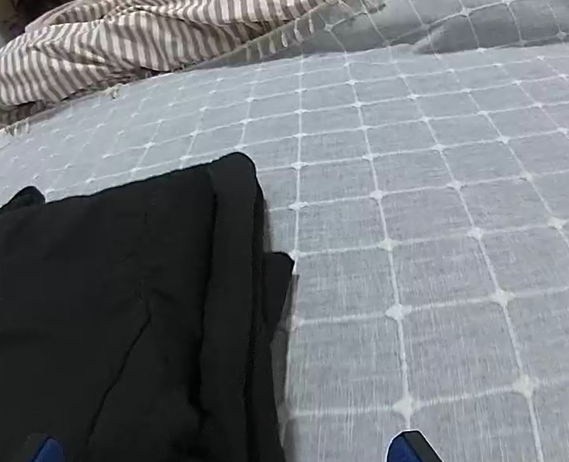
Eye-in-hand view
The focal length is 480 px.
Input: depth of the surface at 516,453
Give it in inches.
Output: approx. 7.8in
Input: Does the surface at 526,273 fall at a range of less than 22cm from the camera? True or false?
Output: false
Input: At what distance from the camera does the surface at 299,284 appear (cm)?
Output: approx. 33.3cm
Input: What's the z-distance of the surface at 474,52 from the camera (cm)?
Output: approx. 59.6cm
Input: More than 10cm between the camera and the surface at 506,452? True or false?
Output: true
